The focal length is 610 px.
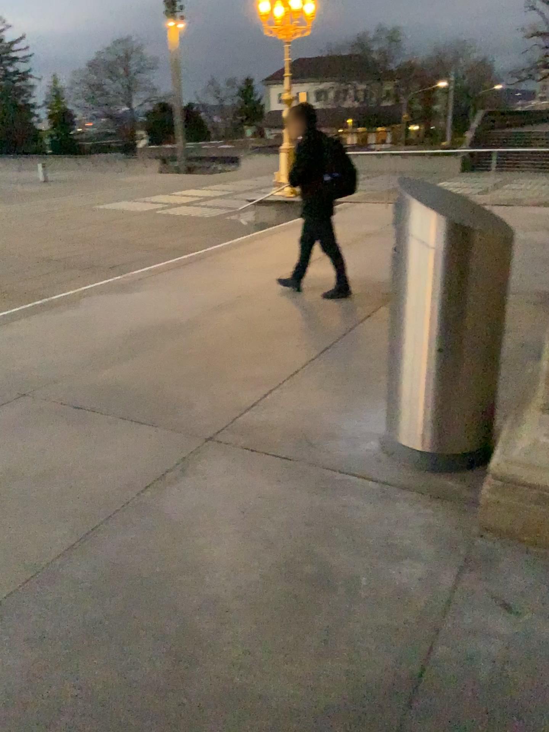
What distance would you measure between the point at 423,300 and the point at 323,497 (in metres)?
0.95

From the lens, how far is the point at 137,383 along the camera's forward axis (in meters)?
3.90

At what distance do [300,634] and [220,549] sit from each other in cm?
52

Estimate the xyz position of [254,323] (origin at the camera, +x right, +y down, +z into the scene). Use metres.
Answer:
(-0.15, -0.28, 4.90)

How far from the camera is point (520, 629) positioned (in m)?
1.93

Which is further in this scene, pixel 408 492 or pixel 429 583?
pixel 408 492

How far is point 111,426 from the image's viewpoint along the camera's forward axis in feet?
11.0

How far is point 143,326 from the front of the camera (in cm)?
497

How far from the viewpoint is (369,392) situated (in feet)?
12.0

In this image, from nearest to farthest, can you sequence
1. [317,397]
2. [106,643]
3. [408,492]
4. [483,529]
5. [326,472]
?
[106,643] → [483,529] → [408,492] → [326,472] → [317,397]

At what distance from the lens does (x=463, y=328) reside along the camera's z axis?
254 cm

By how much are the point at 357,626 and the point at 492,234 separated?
1.55 m

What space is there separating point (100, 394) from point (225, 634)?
2.14m

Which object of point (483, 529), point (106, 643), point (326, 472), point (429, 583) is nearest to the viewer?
point (106, 643)

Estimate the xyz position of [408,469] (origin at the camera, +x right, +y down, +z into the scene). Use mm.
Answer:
(629, 515, 2820)

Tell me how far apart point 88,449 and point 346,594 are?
63.4 inches

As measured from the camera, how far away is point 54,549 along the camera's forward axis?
2.38 m

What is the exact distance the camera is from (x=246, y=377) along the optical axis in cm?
392

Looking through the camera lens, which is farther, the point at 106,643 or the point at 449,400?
the point at 449,400

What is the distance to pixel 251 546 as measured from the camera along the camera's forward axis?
7.72 feet

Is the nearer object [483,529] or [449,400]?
[483,529]

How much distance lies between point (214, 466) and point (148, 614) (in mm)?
962

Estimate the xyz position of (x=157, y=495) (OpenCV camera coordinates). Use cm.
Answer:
(-52, 61, 270)
